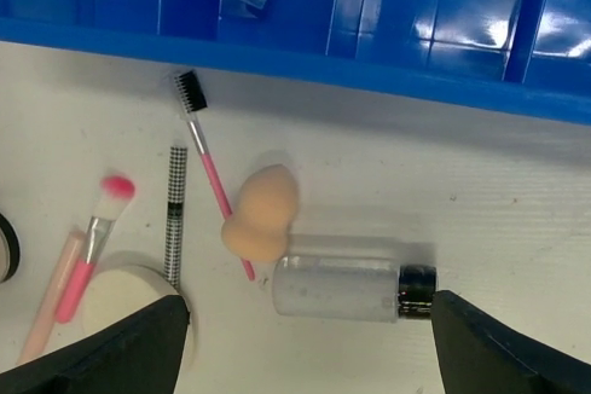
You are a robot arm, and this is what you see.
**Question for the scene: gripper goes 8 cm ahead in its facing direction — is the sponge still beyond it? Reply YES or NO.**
YES

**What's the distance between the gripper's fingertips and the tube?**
11.2 cm

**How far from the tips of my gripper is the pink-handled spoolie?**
17.4 cm

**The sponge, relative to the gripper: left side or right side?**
left

